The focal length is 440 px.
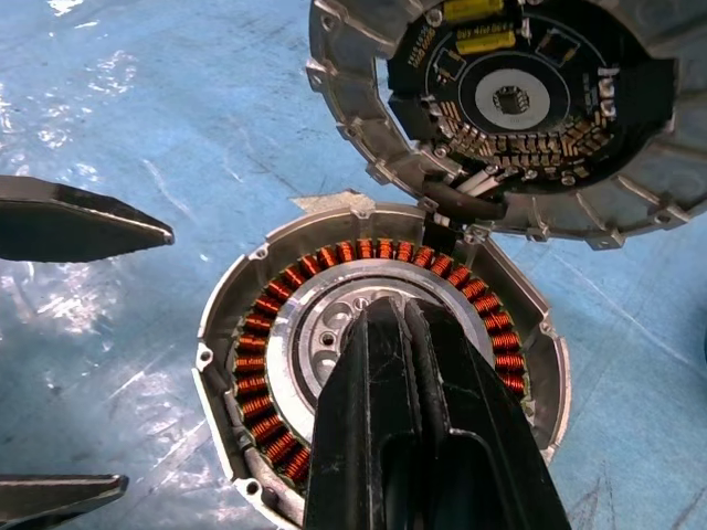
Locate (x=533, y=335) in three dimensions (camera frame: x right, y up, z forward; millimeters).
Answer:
(48, -18, 112)

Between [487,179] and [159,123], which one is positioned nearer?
[487,179]

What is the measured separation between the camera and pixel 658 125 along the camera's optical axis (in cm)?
7.7

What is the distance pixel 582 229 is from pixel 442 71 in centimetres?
4.9

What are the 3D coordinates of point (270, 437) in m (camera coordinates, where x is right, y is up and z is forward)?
(-0.018, -0.039, 0.098)

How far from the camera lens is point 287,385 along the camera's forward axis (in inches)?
4.04

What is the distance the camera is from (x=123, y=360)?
0.470ft

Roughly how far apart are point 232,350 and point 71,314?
0.081m

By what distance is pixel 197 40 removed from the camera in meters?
0.272

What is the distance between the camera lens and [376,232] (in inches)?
5.13

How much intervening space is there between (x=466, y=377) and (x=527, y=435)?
0.012 meters

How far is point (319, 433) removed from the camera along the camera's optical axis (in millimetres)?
62

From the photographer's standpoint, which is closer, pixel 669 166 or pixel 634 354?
pixel 669 166

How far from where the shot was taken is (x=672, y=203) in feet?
0.278

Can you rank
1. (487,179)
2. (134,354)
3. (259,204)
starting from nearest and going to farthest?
(487,179) → (134,354) → (259,204)

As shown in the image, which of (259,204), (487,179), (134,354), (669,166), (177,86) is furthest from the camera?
(177,86)

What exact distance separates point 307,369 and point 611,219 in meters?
0.077

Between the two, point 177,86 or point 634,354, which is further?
point 177,86

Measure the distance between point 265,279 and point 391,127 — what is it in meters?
0.052

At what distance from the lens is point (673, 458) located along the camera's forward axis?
127 millimetres

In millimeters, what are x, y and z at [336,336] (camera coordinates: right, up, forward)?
(-3, -17, 106)

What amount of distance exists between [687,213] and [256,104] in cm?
19.8

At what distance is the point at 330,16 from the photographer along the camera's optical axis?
0.284ft
